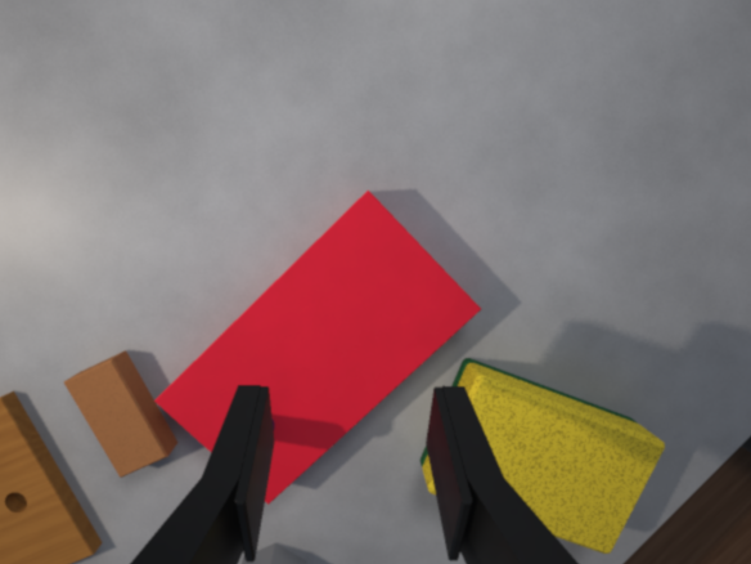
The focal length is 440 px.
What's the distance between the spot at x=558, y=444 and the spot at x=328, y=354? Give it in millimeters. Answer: around 107 millimetres
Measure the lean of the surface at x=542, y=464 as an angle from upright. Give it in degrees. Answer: around 90°
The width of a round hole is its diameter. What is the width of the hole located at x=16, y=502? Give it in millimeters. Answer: around 11 millimetres
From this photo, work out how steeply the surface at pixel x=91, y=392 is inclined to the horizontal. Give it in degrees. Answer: around 0°
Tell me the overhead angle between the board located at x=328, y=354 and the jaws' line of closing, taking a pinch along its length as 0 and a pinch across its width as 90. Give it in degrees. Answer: around 45°
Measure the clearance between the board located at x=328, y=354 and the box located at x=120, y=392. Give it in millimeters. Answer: around 11 millimetres
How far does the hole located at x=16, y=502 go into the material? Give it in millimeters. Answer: around 6 millimetres
